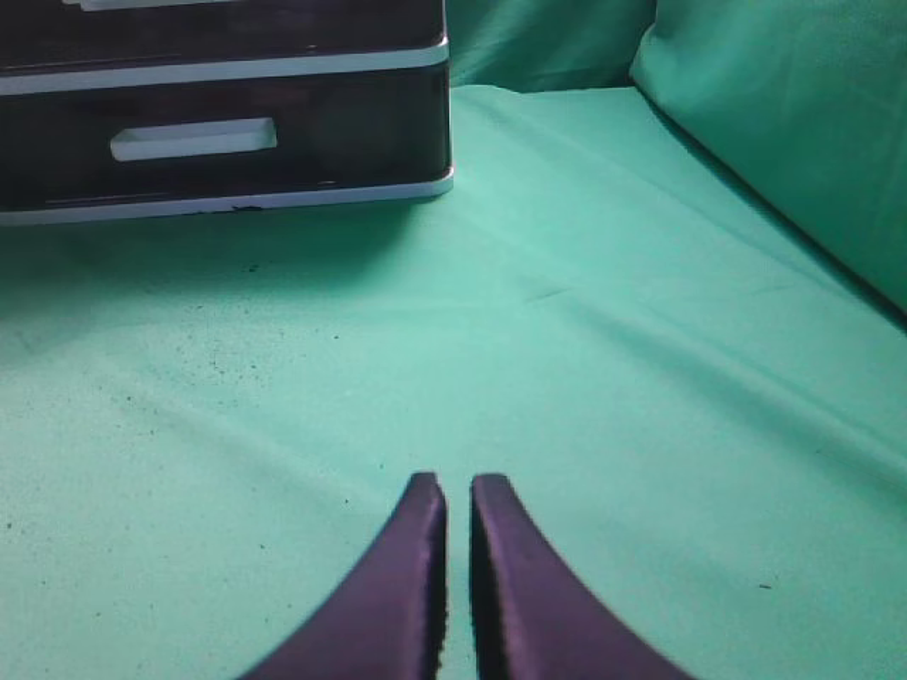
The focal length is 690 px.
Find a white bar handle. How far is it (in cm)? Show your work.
Position in the image: (252, 133)
Edges: (111, 146), (276, 133)
Span in pixels = √((276 − 111)² + (146 − 133)²) = 166 px
True span ≈ 10.3 cm
Depth = focal length × true span ÷ span in pixels = 690 × 10.3 ÷ 166 = 42.8 cm
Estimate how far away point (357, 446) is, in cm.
31.3
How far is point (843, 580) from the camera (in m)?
0.25
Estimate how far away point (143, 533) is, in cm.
28.1
